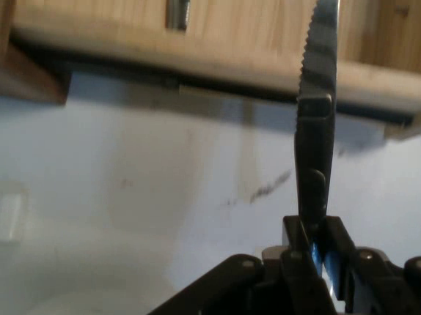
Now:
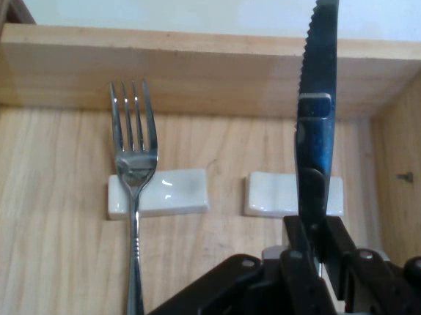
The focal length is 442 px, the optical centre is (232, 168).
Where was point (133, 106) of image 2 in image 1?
out of view
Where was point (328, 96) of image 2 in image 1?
moved
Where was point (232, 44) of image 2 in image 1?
out of view
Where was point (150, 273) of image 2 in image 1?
out of view
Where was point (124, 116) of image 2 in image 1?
out of view
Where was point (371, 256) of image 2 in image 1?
on the gripper
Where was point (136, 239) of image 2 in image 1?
out of view
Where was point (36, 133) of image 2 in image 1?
out of view
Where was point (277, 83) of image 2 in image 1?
out of view
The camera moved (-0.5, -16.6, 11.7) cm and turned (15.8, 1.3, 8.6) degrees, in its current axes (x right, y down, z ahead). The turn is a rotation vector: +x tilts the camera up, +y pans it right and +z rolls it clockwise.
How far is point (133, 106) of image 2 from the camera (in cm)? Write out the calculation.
In image 1: out of view, so can't triangulate
Depth by eye ~ 33.6 cm
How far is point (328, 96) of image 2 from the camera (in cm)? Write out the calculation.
In image 1: it moved, so can't triangulate
Depth by eye ~ 16.1 cm
